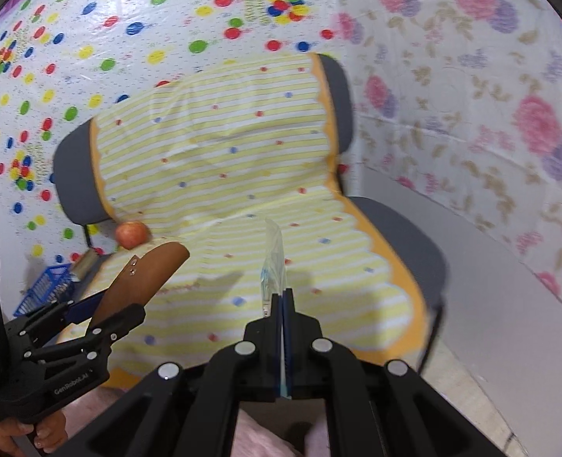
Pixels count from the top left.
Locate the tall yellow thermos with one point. Tall yellow thermos not visible
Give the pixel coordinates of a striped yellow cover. (220,154)
